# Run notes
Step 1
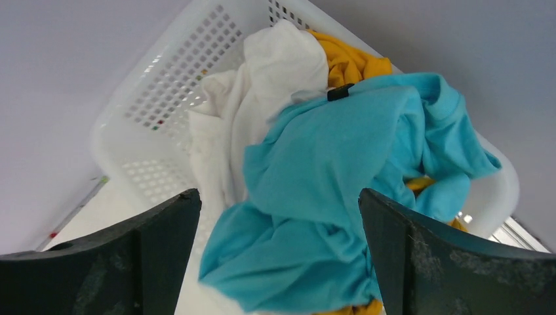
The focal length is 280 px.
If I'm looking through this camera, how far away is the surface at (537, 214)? 11.4 inches
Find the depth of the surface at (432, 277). 3.1 inches
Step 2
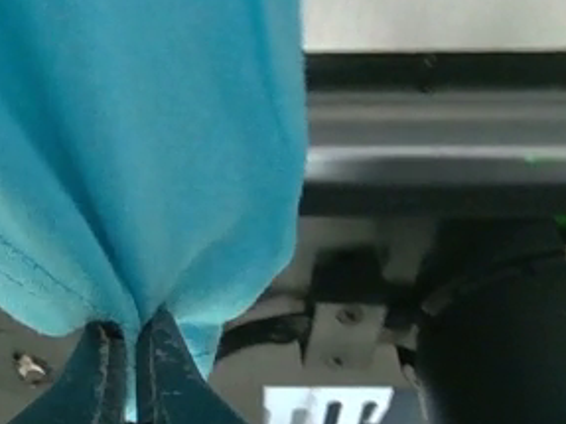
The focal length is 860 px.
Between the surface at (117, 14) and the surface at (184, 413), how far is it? 2.9 inches
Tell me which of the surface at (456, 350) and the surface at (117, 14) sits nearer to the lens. the surface at (117, 14)
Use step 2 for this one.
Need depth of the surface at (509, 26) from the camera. 7.2 inches
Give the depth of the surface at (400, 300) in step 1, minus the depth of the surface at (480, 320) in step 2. -2.9 inches
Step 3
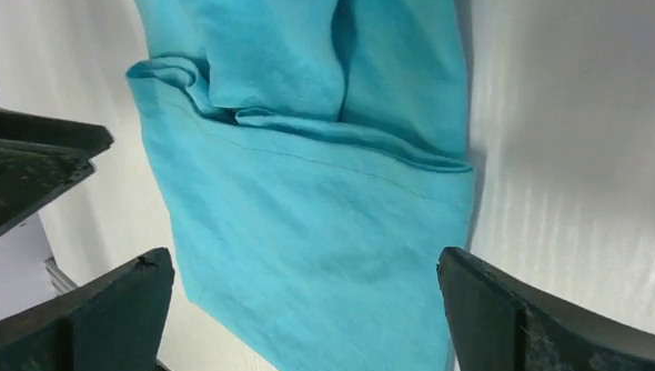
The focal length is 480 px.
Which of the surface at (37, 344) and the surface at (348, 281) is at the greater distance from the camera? the surface at (348, 281)
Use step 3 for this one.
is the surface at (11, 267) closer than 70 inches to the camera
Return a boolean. true
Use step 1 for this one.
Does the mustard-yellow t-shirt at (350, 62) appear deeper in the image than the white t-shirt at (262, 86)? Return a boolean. false
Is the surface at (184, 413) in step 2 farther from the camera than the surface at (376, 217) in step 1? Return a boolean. false
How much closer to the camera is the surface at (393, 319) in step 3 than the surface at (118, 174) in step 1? 2.3 inches
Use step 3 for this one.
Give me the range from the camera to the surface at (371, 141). 7.8 inches
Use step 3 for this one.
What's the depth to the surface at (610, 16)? 5.4 inches
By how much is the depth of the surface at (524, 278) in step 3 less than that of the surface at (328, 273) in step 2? 1.5 inches
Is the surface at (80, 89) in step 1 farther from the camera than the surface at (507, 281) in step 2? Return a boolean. true
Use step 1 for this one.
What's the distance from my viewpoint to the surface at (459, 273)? 2.6 inches
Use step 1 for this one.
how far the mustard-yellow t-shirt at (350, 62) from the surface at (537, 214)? 10.1 inches
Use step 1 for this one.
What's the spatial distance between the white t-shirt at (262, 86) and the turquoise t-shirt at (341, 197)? 5.7 inches
